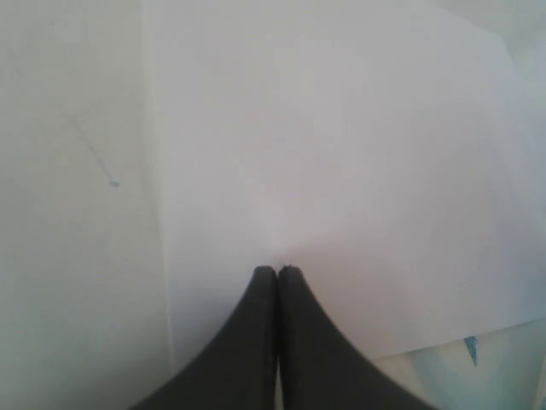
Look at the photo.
### Tell me the distance between the spot at pixel (20, 244) and the spot at pixel (148, 336). Use cm.
Estimated: 3.8 cm.

### Guess how far the spot at pixel (177, 204) is from the lens. Use cm.
12.5 cm, roughly.

### I need to know which is nearer the camera, the spot at pixel (436, 169) or the spot at pixel (148, 336).
The spot at pixel (148, 336) is in front.

